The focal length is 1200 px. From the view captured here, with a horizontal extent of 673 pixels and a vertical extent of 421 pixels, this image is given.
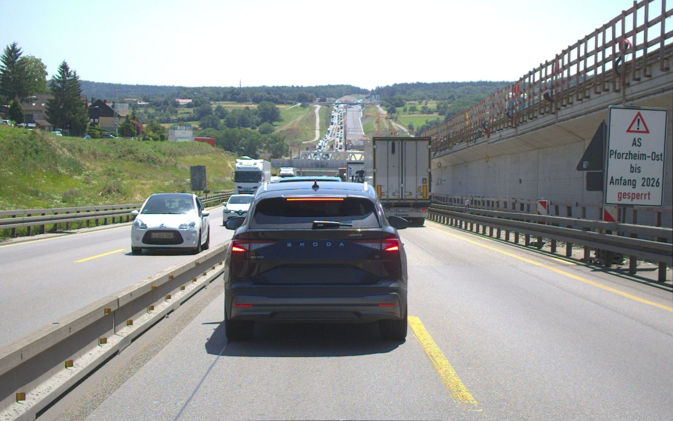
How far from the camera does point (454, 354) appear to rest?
1113 centimetres

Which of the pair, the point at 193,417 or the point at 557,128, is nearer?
the point at 193,417

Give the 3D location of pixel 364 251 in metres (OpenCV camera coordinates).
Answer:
(0.28, 0.41, 11.00)

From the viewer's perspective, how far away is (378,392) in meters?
8.98

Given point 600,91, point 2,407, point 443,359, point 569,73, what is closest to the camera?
point 2,407

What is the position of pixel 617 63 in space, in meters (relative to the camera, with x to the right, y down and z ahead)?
(8.29, -4.14, 35.12)

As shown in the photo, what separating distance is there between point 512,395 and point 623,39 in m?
26.3

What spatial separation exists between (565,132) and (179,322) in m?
34.0

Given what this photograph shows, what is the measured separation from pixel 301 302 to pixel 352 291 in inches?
18.7

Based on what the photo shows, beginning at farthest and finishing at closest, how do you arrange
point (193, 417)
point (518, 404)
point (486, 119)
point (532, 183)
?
point (486, 119) → point (532, 183) → point (518, 404) → point (193, 417)

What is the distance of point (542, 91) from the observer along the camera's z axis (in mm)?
48713

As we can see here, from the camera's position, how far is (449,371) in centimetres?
1011

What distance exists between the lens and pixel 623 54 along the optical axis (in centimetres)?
3372

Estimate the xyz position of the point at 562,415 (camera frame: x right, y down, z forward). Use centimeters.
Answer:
(155, 142, 818)

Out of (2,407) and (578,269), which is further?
(578,269)

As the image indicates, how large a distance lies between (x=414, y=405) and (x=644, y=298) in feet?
31.4

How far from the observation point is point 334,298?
11.0 m

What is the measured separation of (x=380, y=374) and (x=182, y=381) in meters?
1.64

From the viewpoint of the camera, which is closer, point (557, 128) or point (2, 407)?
point (2, 407)

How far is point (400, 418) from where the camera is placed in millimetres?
8000

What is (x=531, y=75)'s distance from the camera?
169 feet

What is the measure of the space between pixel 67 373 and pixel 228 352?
243 centimetres

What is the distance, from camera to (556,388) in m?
9.29
